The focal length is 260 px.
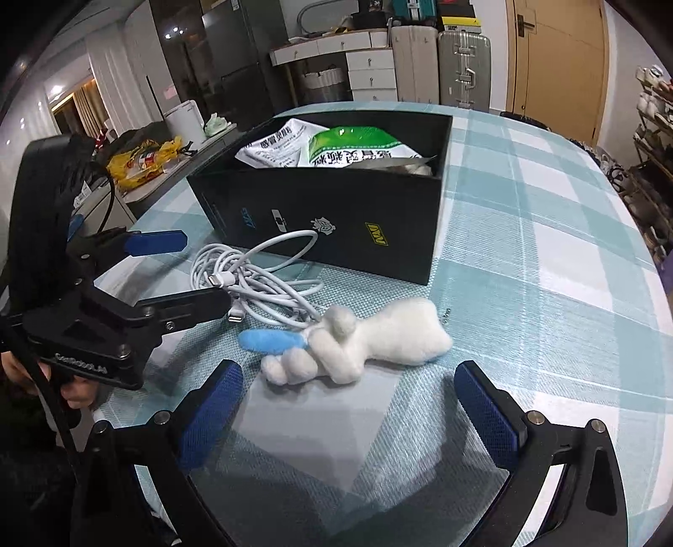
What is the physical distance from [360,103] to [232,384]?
0.583m

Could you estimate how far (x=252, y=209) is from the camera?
158 mm

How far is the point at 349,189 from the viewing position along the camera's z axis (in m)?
0.120

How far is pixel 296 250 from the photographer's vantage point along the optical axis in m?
0.177

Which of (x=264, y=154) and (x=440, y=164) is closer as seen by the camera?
(x=440, y=164)

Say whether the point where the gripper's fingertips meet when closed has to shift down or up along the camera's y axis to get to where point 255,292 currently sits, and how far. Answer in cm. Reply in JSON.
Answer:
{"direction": "up", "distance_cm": 3.6}

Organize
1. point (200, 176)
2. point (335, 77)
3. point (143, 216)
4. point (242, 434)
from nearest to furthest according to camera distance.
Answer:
point (242, 434)
point (200, 176)
point (143, 216)
point (335, 77)

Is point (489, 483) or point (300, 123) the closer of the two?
point (489, 483)

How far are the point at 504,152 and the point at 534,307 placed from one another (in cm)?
24.9

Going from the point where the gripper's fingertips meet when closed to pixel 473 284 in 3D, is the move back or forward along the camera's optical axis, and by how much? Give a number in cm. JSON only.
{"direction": "forward", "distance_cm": 2.2}

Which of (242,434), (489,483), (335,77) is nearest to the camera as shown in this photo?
(489,483)

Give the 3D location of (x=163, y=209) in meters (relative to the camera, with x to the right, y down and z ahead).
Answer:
(-0.272, -0.121, 0.293)

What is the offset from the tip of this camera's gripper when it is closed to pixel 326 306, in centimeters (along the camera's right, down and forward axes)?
(-1.5, -2.8, 2.7)

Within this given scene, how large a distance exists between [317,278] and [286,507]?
13.8 cm

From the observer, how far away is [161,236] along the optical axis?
0.172 meters

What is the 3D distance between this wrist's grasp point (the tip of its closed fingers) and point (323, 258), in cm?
7.6

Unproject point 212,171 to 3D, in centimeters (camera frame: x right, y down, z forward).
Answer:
(-10.9, -9.6, 16.9)

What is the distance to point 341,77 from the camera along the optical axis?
1.489 metres

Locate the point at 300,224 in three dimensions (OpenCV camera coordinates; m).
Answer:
(-0.030, -0.041, 0.154)

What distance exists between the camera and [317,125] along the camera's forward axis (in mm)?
192

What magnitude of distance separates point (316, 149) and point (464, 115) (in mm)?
406

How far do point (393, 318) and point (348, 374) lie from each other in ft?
0.105

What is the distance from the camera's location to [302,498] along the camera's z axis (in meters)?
0.092

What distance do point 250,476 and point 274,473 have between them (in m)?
0.014

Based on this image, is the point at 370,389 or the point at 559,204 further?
the point at 559,204

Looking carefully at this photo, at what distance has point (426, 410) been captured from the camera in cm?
11.2

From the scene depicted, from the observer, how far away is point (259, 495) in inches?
3.66
